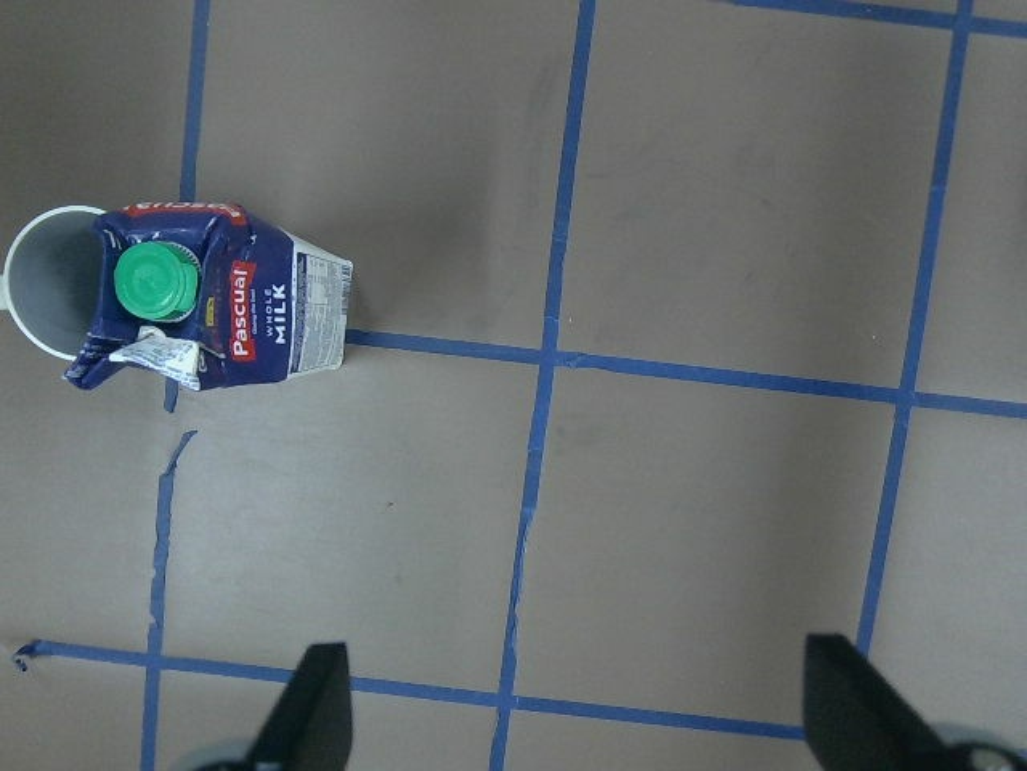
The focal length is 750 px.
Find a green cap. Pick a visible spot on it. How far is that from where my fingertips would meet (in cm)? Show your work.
Where the fingertips would meet: pixel (572, 656), depth: about 16.0 cm
Green cap: pixel (154, 272), depth: about 29.3 cm
Forward = object depth - fingertip depth = 29.3 - 16.0 = 13.3 cm
Right of the fingertips: about -15.4 cm
Down from the fingertips: about -10.3 cm
Total distance = sqrt(forward^2 + right^2 + down^2) = sqrt(13.3^2 + (-15.4)^2 + (-10.3)^2) = 22.8 cm
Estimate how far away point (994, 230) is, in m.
0.48
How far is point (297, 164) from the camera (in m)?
0.48
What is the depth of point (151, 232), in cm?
30.3
